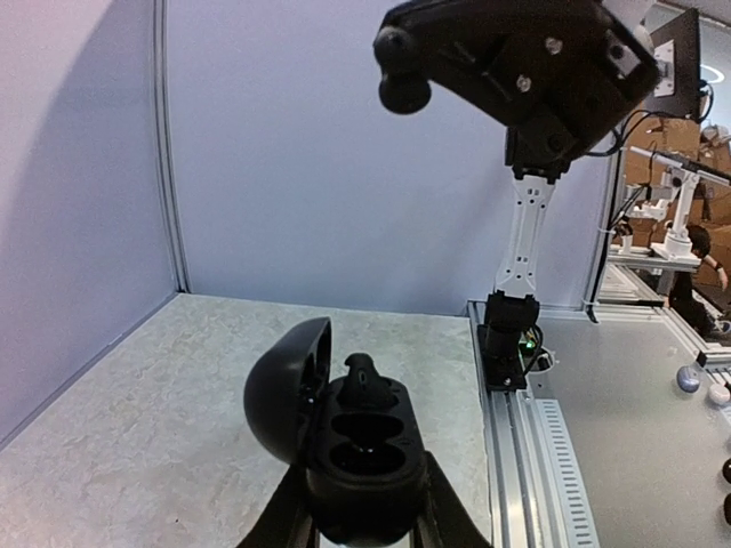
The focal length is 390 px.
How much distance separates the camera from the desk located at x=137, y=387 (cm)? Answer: 57.1
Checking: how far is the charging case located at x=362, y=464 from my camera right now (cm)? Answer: 6.8
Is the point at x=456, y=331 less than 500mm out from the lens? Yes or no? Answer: No.
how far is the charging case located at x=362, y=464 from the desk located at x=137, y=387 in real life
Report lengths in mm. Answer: 655
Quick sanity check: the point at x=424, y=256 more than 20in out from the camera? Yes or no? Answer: Yes.
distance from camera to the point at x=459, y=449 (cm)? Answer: 47.4
